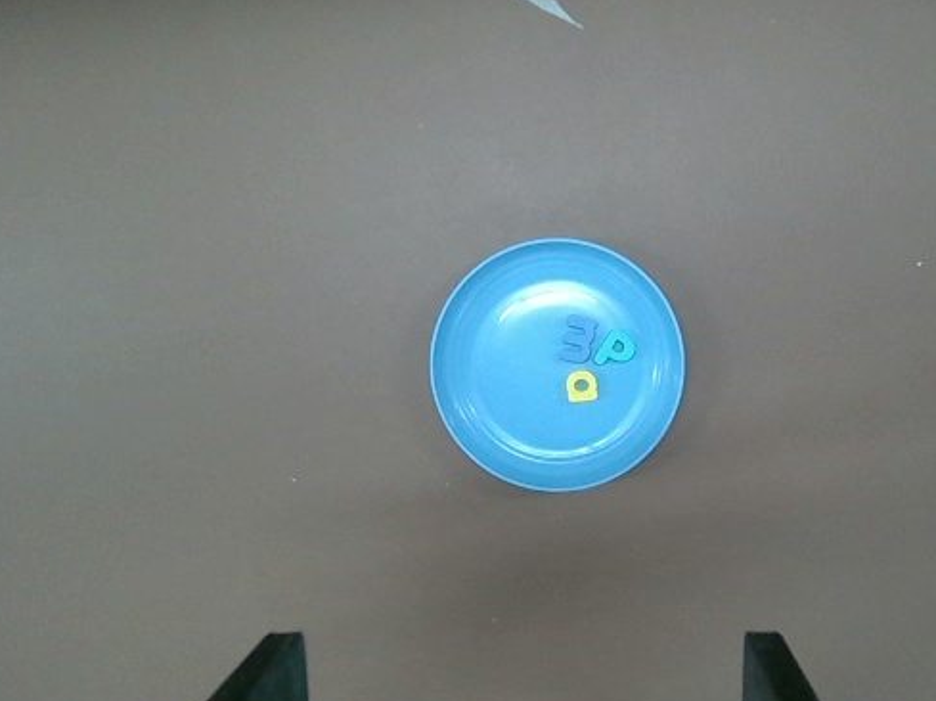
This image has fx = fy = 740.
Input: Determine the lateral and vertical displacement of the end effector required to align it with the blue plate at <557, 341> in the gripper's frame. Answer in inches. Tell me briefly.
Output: Shift 0.1 in left and 1.8 in up.
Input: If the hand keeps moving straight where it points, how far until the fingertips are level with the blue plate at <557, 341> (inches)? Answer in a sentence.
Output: Ignoring sideways offset, the blue plate at <557, 341> is ahead of the fingertips along the gripper's pointing direction by 17.1 in.
